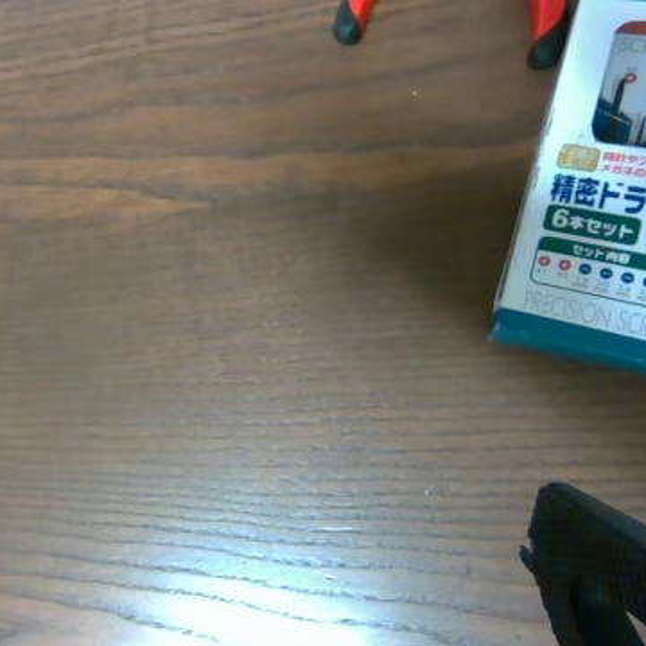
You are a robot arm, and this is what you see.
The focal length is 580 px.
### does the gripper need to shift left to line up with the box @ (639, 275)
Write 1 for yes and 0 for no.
0

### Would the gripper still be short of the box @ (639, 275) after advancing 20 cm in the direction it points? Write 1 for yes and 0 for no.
0

